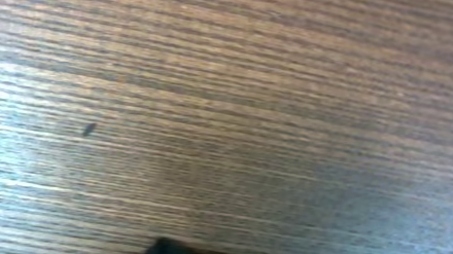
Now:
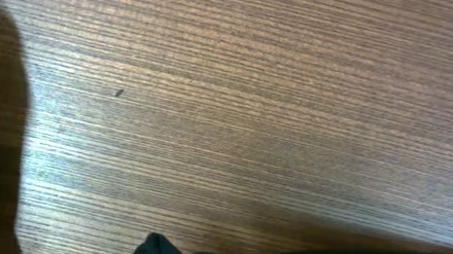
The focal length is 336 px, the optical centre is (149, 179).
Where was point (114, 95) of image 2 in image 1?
[81, 133]
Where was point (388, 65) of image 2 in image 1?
out of view
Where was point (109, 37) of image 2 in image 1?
[65, 33]
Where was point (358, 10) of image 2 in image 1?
out of view
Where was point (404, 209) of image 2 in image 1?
out of view
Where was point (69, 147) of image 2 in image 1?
[8, 229]
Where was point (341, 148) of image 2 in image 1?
[450, 197]
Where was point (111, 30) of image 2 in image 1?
[68, 20]
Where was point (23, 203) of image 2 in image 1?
out of view
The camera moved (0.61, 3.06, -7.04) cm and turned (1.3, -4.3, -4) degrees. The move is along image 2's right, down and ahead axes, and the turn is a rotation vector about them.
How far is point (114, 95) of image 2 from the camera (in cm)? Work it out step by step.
In image 1: (81, 133)
Lens distortion: small
Corrected for the turn = (81, 133) rotated by (-1.3, 4.3, 4) degrees = (110, 138)
Disparity in y = 138 - 95 = 43 px
Pixels from centre = 138 - 179 = -41 px
Depth = (focal length * move down - pixels from centre * move ahead) / disparity = (336 * 3.06 - (-41) * (-7.04)) / 43 = (1028.16 - 288.64) / 43 = 739.52 / 43 = 17.2 cm
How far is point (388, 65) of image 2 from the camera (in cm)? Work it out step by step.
In image 1: out of view, so can't triangulate
Depth by eye ~ 16.8 cm
